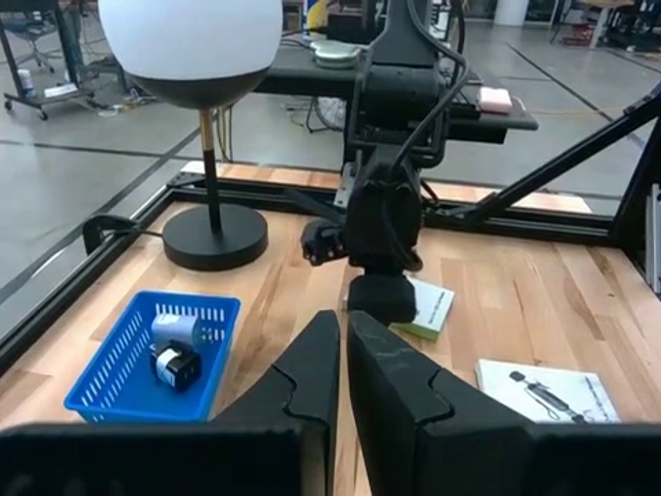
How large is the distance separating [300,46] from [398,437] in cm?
125.9

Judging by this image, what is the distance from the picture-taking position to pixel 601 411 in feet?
1.375

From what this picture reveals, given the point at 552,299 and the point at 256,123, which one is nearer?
the point at 552,299

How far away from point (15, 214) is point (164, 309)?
2313mm

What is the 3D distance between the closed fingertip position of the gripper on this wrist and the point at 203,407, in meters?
0.282

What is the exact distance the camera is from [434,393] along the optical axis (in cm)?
6.6

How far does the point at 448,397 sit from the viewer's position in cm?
6.5

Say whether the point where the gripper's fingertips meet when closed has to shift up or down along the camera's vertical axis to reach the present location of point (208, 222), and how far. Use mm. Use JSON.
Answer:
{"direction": "up", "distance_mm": 58}

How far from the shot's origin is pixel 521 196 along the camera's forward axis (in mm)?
681

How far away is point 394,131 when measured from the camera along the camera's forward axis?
386mm

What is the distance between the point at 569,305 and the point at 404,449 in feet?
1.918

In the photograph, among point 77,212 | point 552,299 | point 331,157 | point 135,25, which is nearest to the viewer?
point 135,25

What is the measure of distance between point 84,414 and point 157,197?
45.4 cm

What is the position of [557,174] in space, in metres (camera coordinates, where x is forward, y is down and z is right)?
(0.657, -0.105, 0.323)

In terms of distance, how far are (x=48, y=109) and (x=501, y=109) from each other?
12.722 feet

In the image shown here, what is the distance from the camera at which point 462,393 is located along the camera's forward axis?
0.218 ft

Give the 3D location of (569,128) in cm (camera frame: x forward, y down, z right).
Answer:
(338.2, -87.7, 175.2)

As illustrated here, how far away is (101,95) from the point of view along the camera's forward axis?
373.2 cm

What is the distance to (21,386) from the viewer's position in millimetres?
415

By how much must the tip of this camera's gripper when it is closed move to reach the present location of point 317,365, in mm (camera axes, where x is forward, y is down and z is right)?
(-35, 0, -5)

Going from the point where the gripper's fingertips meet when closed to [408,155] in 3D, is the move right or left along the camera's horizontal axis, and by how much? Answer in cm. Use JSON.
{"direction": "right", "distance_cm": 5.7}

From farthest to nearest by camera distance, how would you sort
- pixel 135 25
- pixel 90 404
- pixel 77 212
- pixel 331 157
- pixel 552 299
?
pixel 331 157, pixel 77 212, pixel 552 299, pixel 135 25, pixel 90 404

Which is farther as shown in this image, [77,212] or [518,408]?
[77,212]

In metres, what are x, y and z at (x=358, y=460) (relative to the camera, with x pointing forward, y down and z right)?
(0.379, 0.182, 0.024)

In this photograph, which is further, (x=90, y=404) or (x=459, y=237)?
(x=459, y=237)

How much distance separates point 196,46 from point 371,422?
0.474 metres

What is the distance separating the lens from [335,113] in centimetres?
341.8
